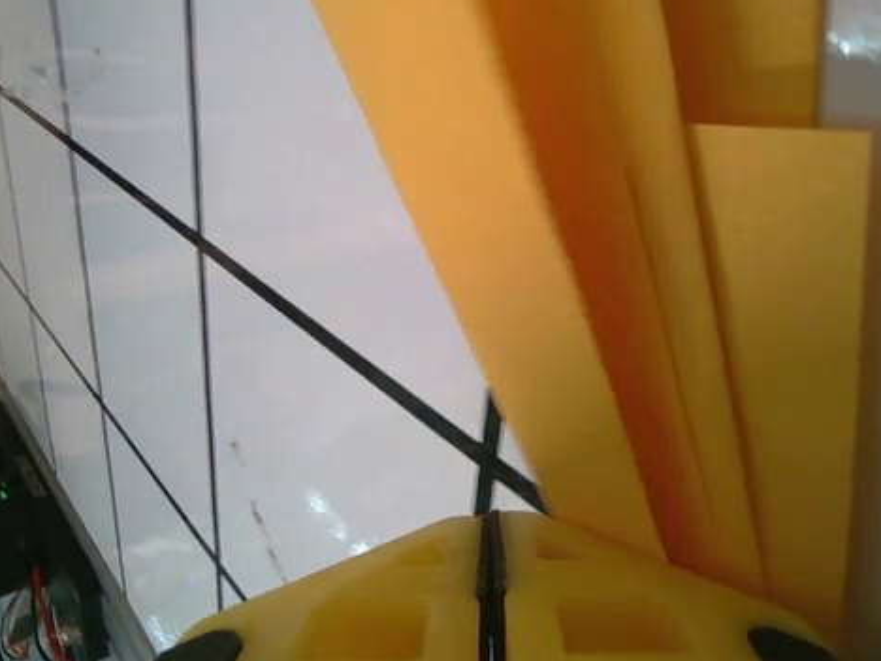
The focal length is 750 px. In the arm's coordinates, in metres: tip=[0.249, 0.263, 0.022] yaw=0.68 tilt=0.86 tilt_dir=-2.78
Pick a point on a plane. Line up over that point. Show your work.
Plane: at (590, 102)
Where the gripper would land: (559, 517)
Error right in the image: about 0.013 m
Error up in the image: about 0.055 m
Image right, in the arm's axes = (cos(yaw), sin(yaw)) = (cos(0.68), sin(0.68)) = (0.778, 0.629)
Image up, in the arm's axes = (-sin(yaw), cos(yaw)) = (-0.629, 0.778)
Move = error right * image right + error up * image up = 0.013 * (0.778, 0.629) + 0.055 * (-0.629, 0.778) = (-0.024, 0.051) m
Target = tip + move = (0.249, 0.263) + (-0.024, 0.051) = (0.225, 0.314) m
Length of the move = sqrt((-0.024)^2 + 0.051^2) = 0.056 m
Already lined up (within 0.02 m)? 0.056 >= 0.02, so no
